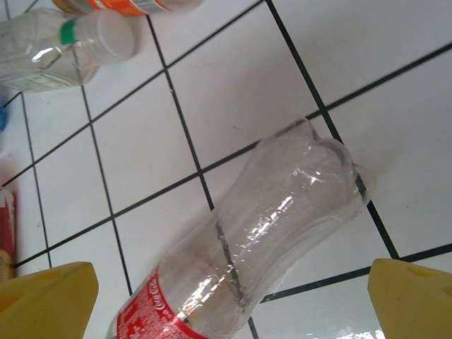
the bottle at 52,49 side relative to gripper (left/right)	left
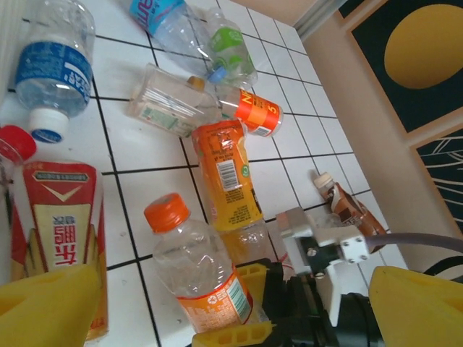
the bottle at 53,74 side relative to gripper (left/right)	left
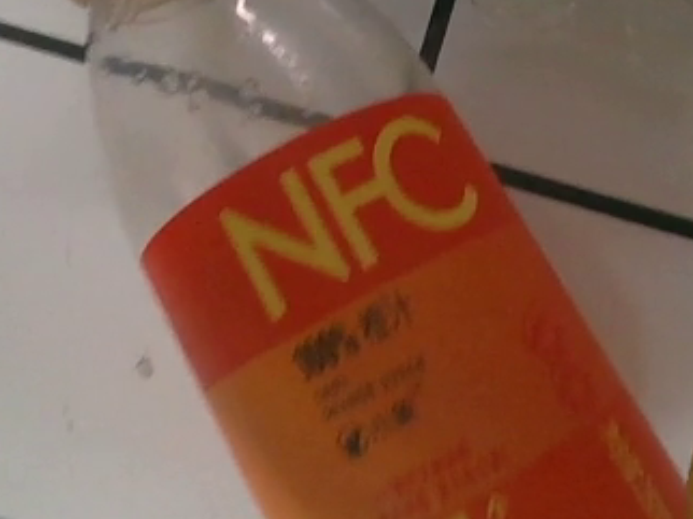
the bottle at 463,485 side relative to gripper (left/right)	right
